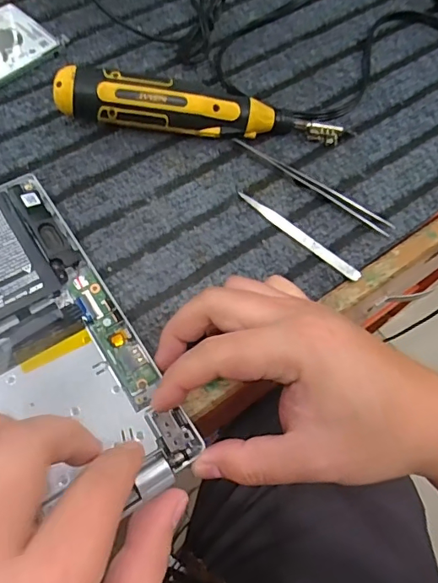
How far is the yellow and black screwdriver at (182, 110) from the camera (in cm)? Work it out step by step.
Edge pixels: (52, 85), (349, 133)
Physical span parallel to the image plane ≈ 22.2 cm
Span in pixels = √((349 − 52)² + (133 − 85)²) = 301 px
Focal length ≈ 480 px
Depth = focal length × physical span ÷ span in pixels = 480 × 22.2 ÷ 301 = 35.4 cm
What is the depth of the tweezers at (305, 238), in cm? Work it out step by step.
Edge pixels: (237, 192), (359, 279)
Physical span parallel to the image plane ≈ 10.5 cm
Span in pixels = √((359 − 237)² + (279 − 192)²) = 150 px
Depth = focal length × physical span ÷ span in pixels = 480 × 10.5 ÷ 150 = 33.6 cm
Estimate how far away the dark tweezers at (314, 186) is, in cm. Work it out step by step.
Edge pixels: (233, 139), (388, 232)
Physical span parallel to the image plane ≈ 13.3 cm
Span in pixels = √((388 − 233)² + (232 − 139)²) = 181 px
Depth = focal length × physical span ÷ span in pixels = 480 × 13.3 ÷ 181 = 35.3 cm
